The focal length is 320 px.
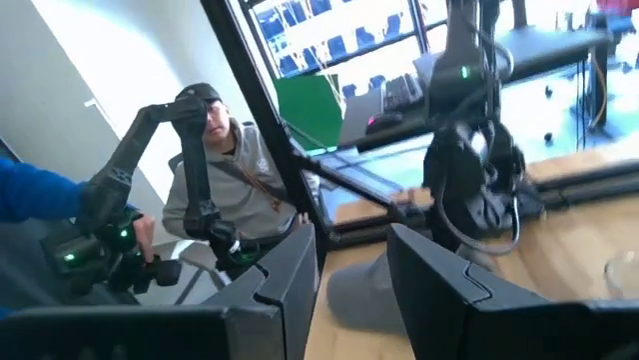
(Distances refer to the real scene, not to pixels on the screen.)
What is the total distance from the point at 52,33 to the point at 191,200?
7.195ft

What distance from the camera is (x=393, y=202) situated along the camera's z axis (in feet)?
2.150

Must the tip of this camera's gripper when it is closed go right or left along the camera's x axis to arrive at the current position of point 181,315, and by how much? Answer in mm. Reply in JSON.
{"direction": "left", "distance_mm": 25}

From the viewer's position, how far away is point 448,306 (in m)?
0.065

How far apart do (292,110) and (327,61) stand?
0.717 metres

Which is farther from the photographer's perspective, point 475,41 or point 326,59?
point 326,59

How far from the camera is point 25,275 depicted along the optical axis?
61.83 inches

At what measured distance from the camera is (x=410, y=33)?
10.448 feet

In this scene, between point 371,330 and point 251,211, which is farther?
point 251,211

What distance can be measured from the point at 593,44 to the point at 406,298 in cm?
122.6

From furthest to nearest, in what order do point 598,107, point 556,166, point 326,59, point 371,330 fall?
1. point 326,59
2. point 598,107
3. point 556,166
4. point 371,330

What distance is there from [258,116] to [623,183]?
25.48 inches

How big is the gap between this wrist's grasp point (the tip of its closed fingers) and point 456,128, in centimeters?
34.7

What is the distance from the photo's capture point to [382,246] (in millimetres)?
672

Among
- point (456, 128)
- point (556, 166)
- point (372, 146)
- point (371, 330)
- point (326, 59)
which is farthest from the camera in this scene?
point (326, 59)

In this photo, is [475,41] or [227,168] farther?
[227,168]

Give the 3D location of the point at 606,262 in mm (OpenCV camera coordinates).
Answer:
(408, 119, 459)

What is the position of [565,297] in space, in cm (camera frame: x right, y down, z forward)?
(33.2, 16.1, 43.6)

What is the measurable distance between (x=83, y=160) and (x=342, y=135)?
2.186m

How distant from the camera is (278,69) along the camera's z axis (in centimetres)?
343.1

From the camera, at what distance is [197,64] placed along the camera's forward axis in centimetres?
282.8

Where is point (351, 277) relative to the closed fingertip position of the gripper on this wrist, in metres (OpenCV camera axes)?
(0.040, 0.154, 0.459)

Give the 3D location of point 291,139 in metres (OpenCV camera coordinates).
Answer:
(-0.060, -0.075, 0.601)

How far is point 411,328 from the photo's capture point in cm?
8.5

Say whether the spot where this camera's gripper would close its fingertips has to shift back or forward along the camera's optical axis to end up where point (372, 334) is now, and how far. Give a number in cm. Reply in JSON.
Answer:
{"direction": "forward", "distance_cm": 38.8}

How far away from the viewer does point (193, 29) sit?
8.897 feet

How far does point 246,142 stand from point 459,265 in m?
1.433
